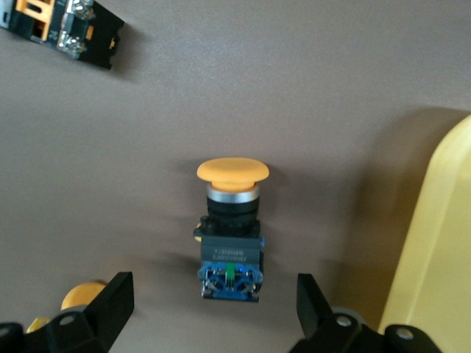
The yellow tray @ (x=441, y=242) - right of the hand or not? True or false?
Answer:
true
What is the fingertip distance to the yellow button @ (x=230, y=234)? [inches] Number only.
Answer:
1.2
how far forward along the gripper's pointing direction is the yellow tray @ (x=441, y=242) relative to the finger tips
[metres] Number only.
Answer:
0.009
